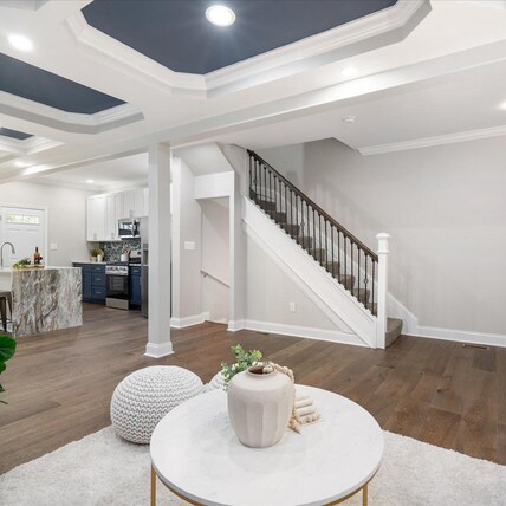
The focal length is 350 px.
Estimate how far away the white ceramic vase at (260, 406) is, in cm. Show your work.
Opposite edges: (259, 365), (259, 448)
True span ≈ 31.5 cm
Span in pixels = 448 - 365 = 83 px
Depth = focal length × true span / span in pixels = 350 × 31.5 / 83 = 132.8 cm
